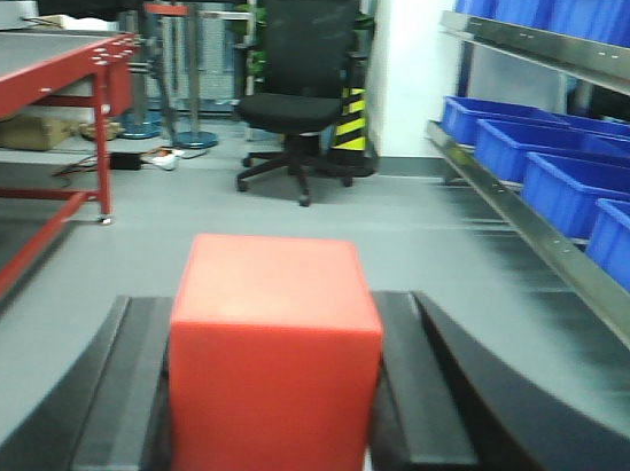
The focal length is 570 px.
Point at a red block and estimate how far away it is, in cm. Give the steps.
Location: (277, 342)
Edges: (170, 352), (380, 352)
Apparent size = 380 - 170 = 210 px
True size ≈ 3.5 cm
Distance from the camera = focal length · true size / apparent size = 570 · 3.5 / 210 = 9.5 cm
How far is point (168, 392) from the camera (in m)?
0.10
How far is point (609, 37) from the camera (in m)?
1.53
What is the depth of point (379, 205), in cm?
263.0
